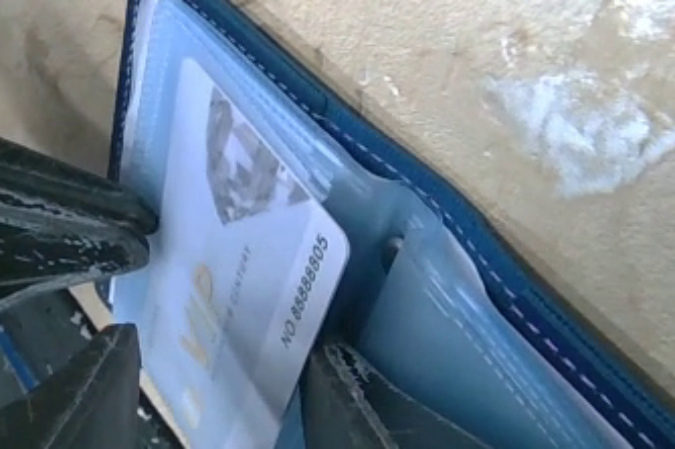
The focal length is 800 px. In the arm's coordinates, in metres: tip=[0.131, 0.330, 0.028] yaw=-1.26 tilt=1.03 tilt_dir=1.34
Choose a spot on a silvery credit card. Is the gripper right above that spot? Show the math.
Silvery credit card: at (249, 253)
Going straight down, the gripper lands at: (238, 333)
Error right in the picture ≈ 0.004 m
Error up in the picture ≈ 0.018 m
Picture right, in the arm's axes = (cos(yaw), sin(yaw)) = (cos(-1.26), sin(-1.26)) = (0.306, -0.952)
Picture up, in the arm's axes = (-sin(yaw), cos(yaw)) = (0.952, 0.306)
Move = error right × picture right + error up × picture up = 0.004 × (0.306, -0.952) + 0.018 × (0.952, 0.306) = (0.018, 0.002) m
Goal = tip + move = (0.131, 0.330) + (0.018, 0.002) = (0.149, 0.332) m
Length of the move = √(0.018² + 0.002²) = 0.018 m
Lined up (within 0.02 m)? 0.018 < 0.02, so yes
